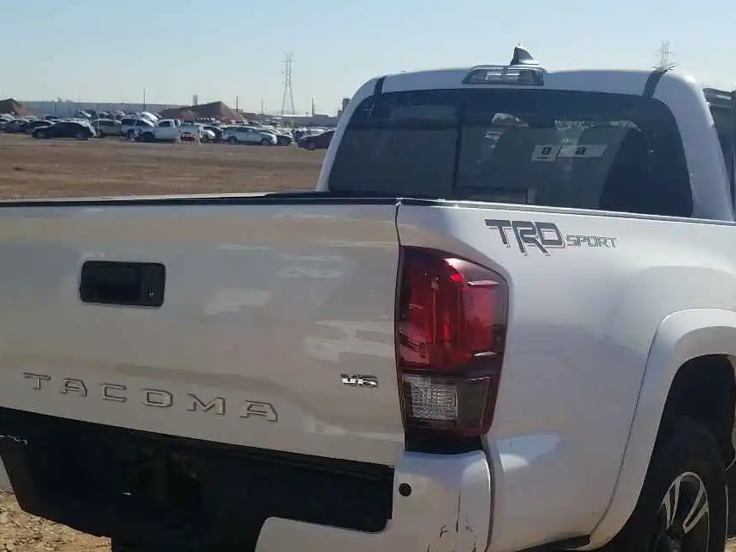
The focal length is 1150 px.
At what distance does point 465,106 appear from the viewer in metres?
4.99

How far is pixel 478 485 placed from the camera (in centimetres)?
281

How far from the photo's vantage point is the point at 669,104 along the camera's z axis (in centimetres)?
453

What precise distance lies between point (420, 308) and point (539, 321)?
360mm

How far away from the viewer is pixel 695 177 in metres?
4.45

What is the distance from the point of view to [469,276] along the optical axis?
285cm

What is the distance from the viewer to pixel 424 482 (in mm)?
2773

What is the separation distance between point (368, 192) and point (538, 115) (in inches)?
33.1

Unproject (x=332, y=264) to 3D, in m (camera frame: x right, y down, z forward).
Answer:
(-0.09, -0.03, 2.98)

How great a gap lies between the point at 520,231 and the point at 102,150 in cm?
5186

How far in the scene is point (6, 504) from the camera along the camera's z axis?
18.2 ft

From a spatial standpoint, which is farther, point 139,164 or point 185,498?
point 139,164

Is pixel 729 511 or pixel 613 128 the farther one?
pixel 729 511

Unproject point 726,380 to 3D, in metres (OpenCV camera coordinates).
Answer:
(1.34, 0.39, 4.26)

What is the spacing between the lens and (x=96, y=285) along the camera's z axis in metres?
3.45

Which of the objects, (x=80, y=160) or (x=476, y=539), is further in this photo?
(x=80, y=160)

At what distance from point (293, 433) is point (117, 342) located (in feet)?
2.21

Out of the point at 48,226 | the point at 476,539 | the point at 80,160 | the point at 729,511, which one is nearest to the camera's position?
the point at 476,539

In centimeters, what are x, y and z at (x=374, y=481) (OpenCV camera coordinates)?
(2, 53, 295)

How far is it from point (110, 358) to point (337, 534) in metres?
0.95

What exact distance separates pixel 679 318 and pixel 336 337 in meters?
1.28

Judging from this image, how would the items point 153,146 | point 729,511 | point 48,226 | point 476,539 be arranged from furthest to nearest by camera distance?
point 153,146, point 729,511, point 48,226, point 476,539

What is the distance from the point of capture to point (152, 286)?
10.9 feet
